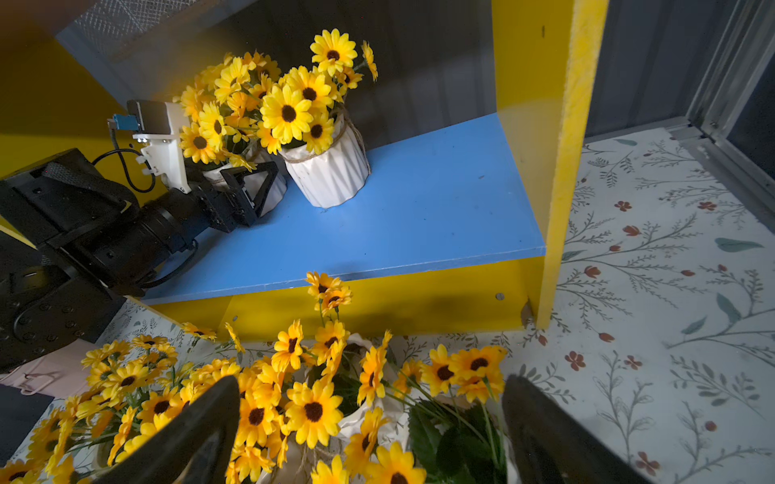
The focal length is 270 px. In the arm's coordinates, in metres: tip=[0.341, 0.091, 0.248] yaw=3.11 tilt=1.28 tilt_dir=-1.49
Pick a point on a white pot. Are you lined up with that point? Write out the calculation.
White pot: at (329, 177)
Going straight down, the gripper lands at: (447, 462)
Error right in the picture ≈ -0.076 m
Error up in the picture ≈ 0.233 m
Picture right, in the arm's axes = (cos(yaw), sin(yaw)) = (cos(3.11), sin(3.11)) = (-1.000, 0.032)
Picture up, in the arm's axes = (-sin(yaw), cos(yaw)) = (-0.032, -1.000)
Move = error right × picture right + error up × picture up = -0.076 × (-1.000, 0.032) + 0.233 × (-0.032, -1.000) = (0.069, -0.235) m
New position = tip + move = (0.341, 0.091) + (0.069, -0.235) = (0.410, -0.144) m
Length of the move = √(0.069² + (-0.235)²) = 0.245 m
Lined up (within 0.02 m)? 0.245 ≥ 0.02, so no
